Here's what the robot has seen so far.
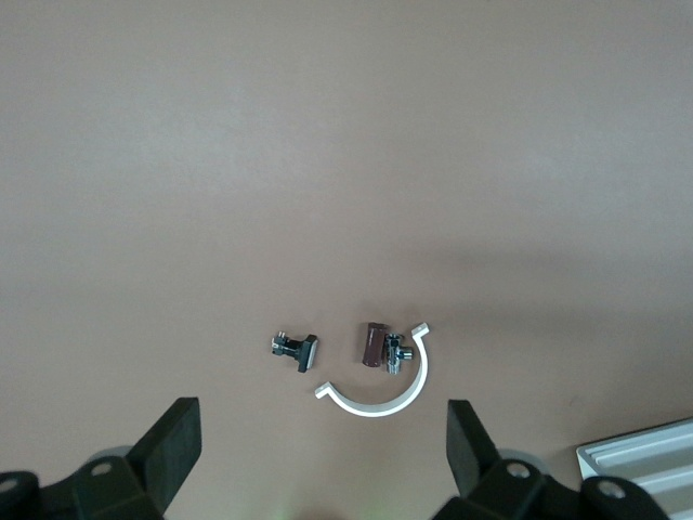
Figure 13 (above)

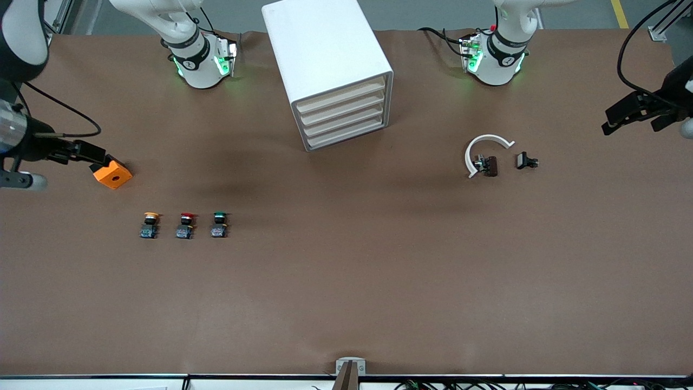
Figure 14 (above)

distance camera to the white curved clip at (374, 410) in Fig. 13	64.4 cm.
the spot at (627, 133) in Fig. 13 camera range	58.6 cm.
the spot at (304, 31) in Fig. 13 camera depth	56.2 cm.
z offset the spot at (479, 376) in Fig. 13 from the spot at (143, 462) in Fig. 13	53.6 cm.
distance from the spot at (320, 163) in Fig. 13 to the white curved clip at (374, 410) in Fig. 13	38.0 cm.
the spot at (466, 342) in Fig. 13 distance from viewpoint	63.9 cm.
